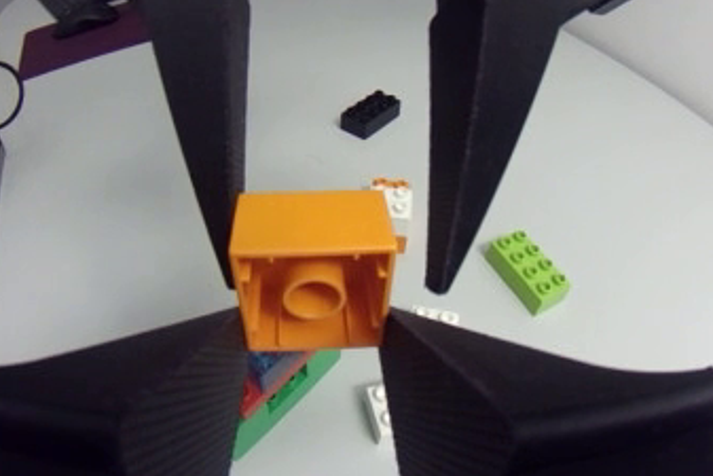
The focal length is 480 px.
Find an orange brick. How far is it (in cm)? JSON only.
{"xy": [314, 267], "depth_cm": 10.0}
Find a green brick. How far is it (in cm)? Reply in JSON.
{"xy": [532, 267], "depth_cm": 32.0}
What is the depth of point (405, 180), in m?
0.428
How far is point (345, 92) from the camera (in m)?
0.552
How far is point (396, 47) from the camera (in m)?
0.648
